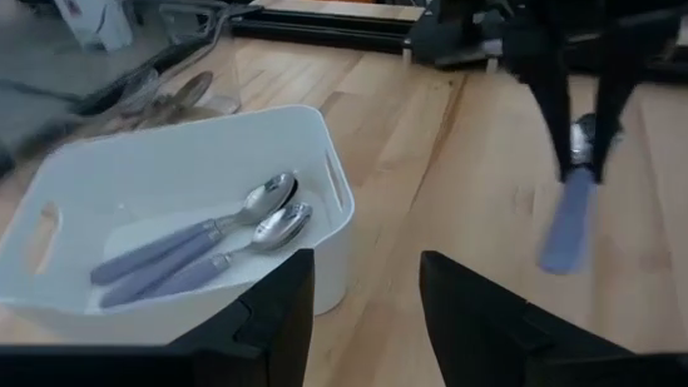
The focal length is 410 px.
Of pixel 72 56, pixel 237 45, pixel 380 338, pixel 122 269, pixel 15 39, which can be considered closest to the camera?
pixel 380 338

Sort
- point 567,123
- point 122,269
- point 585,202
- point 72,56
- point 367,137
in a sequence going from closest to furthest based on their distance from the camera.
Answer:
point 585,202, point 567,123, point 122,269, point 367,137, point 72,56

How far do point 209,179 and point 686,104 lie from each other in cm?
48.4

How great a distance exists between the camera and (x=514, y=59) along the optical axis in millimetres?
228

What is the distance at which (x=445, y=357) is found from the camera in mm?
90

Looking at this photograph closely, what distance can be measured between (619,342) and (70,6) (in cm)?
376.2

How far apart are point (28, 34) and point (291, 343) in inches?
178.23

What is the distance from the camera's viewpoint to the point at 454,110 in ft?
1.455

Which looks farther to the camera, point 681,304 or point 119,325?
point 681,304

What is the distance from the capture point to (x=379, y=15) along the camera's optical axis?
25.33 inches

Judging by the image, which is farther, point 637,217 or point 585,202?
point 637,217

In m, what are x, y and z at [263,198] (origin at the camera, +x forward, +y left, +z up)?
(0.321, 0.064, -0.004)

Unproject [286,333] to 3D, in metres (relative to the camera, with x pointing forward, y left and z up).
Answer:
(0.069, 0.010, -0.024)

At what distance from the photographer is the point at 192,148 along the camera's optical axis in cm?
30.2

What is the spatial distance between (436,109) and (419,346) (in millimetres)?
279

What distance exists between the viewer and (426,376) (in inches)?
9.12

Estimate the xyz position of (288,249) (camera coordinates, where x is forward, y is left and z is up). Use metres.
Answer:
(0.301, 0.041, -0.042)

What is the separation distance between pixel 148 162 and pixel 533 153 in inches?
13.13

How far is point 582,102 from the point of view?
0.444 meters

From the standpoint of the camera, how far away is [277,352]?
0.064 m

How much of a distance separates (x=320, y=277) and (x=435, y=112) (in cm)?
27.4

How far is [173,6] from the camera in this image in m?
0.477

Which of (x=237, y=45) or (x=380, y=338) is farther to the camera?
(x=237, y=45)
